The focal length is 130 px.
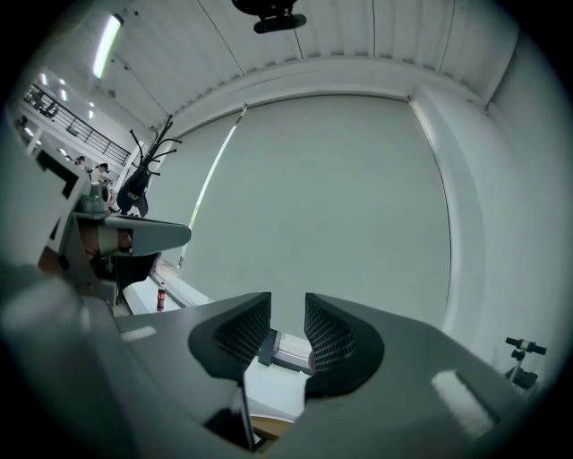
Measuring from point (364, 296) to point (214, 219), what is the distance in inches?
39.97

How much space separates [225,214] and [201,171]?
2.102 feet

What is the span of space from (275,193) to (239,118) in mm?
1160

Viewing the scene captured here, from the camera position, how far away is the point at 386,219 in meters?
0.577

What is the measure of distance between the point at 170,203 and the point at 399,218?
6.340ft

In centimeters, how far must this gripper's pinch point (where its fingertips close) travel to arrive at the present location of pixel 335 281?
55.7

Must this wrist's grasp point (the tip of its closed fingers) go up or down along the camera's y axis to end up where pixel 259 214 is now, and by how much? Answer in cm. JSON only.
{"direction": "up", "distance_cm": 13.2}

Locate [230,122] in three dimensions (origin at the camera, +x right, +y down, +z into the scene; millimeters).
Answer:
(-644, -1193, 1223)

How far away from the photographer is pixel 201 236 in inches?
35.04

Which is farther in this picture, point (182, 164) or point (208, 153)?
point (182, 164)

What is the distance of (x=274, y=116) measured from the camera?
3.362 ft

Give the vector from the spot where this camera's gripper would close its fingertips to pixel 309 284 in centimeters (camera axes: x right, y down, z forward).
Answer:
(11.0, 21.6, 50.1)

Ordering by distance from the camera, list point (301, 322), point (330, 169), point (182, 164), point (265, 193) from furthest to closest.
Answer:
point (182, 164) → point (265, 193) → point (330, 169) → point (301, 322)

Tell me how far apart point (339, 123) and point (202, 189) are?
47.81 inches

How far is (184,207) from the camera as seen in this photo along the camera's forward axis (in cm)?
105.2

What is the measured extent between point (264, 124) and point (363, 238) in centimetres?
122.0

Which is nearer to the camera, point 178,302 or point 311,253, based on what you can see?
point 311,253

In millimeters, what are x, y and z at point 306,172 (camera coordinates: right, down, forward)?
(114, -333, 770)

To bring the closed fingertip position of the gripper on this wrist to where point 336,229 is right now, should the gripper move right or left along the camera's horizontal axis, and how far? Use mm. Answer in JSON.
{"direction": "right", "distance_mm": 245}

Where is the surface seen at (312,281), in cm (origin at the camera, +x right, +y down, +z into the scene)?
(12.0, 25.5, 60.6)

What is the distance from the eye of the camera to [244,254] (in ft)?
2.452

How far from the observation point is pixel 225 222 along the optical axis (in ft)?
2.791

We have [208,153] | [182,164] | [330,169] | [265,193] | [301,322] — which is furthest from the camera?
[182,164]

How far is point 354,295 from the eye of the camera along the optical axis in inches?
21.10

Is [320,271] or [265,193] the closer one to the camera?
[320,271]

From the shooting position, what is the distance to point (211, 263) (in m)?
0.803

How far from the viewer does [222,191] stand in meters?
0.937
